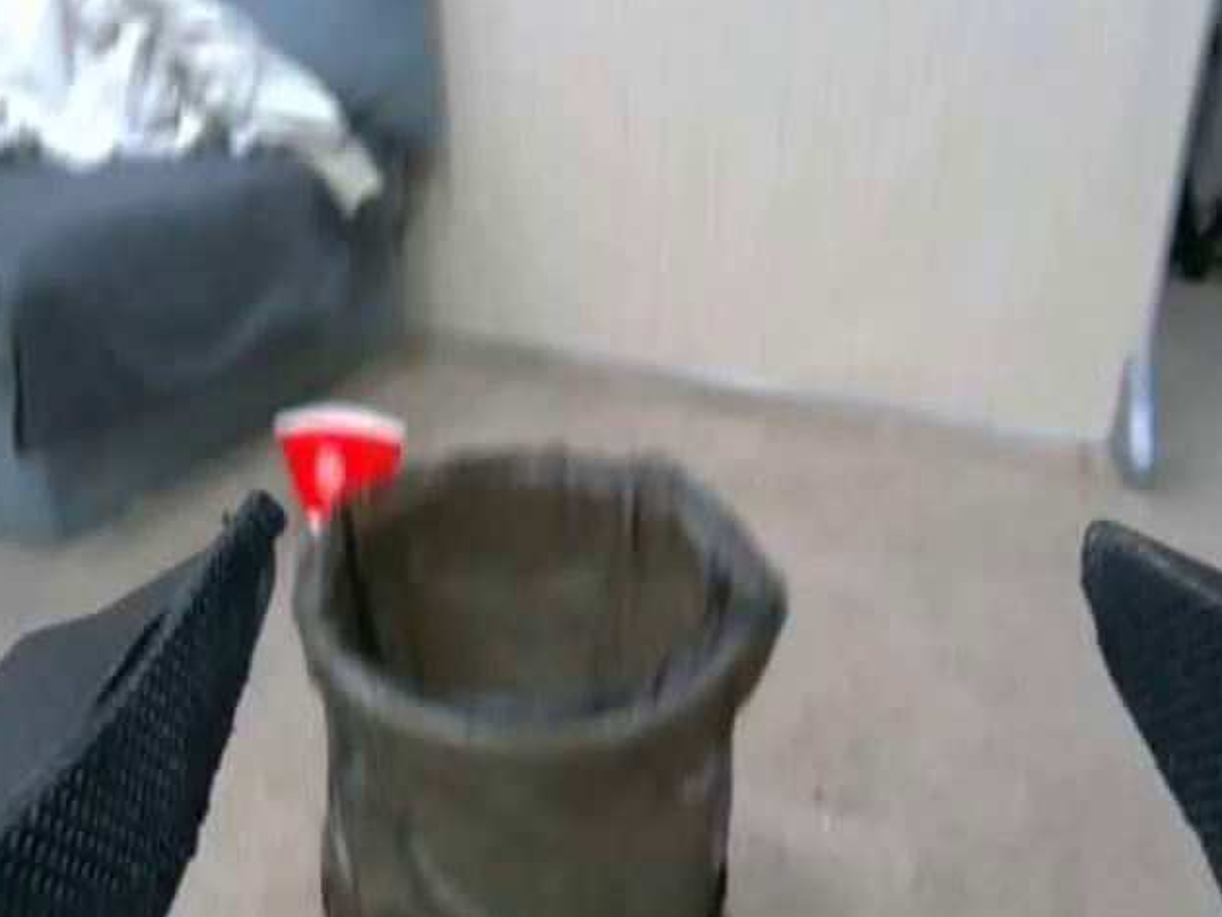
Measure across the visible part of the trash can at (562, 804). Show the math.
Actual size ≈ 21.4 cm
Endpoints: (327, 828), (731, 787)
Size in the image = √((731 − 327)² + (828 − 787)²) = 406 px
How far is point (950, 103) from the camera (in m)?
1.373
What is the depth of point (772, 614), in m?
0.490
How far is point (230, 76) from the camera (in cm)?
131.1
